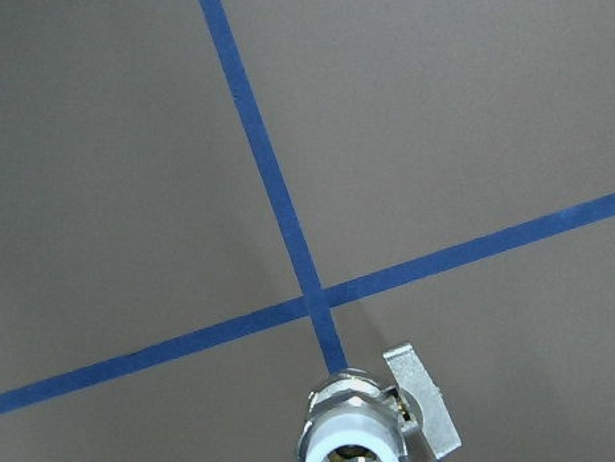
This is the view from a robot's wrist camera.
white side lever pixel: (422, 399)
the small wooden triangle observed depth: can't see any small wooden triangle
